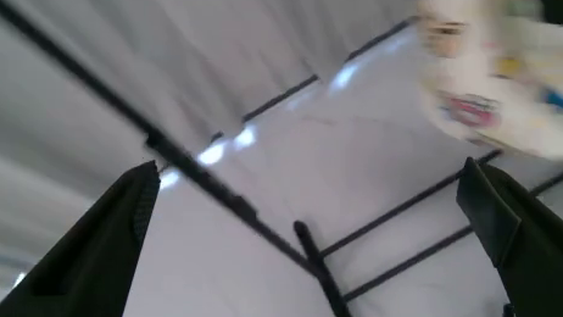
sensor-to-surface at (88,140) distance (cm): 131
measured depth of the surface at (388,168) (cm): 118
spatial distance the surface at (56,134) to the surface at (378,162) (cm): 101
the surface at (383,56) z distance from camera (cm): 138
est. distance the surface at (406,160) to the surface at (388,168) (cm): 6
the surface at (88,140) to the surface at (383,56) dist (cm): 103
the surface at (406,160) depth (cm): 117
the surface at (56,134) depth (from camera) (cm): 125
